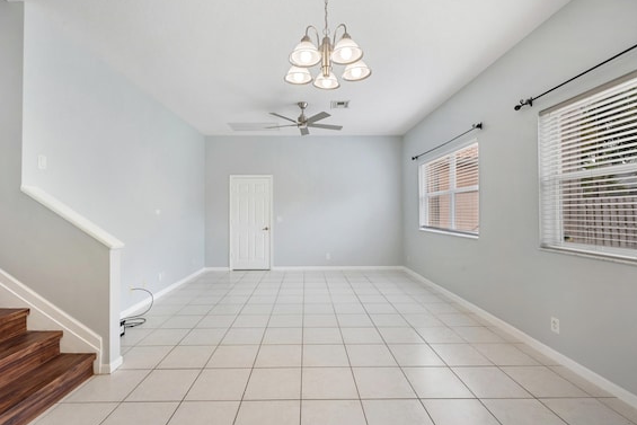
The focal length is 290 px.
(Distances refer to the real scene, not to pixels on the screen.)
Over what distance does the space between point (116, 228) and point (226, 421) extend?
242cm

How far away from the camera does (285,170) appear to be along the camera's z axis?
5.96 meters

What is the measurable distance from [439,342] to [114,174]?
12.4 ft

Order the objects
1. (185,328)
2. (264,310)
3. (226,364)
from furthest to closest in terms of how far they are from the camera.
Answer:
(264,310) → (185,328) → (226,364)

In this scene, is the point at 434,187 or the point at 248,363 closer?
the point at 248,363

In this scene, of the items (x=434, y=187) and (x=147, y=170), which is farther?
(x=434, y=187)

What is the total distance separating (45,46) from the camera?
89.2 inches

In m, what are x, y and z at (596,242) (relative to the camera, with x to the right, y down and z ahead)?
(1.98, 0.22, 2.14)

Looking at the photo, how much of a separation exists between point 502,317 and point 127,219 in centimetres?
428

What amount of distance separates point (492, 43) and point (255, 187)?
14.8 feet

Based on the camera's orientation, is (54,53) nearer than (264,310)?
Yes

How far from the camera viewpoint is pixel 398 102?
4.19m

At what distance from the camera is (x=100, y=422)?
165cm

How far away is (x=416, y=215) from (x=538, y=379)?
3.44 metres

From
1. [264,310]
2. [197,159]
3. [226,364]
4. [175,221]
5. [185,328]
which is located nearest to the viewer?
[226,364]

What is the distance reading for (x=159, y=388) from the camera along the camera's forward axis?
199 centimetres

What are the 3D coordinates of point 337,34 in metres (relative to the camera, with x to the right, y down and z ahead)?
(0.16, -1.59, 2.53)

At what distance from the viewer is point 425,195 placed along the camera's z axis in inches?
204

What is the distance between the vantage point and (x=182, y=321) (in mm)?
3202

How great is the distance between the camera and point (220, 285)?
4814mm

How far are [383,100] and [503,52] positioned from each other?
1522mm

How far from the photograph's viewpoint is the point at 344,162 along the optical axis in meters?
6.03

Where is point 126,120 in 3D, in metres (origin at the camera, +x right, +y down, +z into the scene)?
(-2.30, -1.11, 3.30)
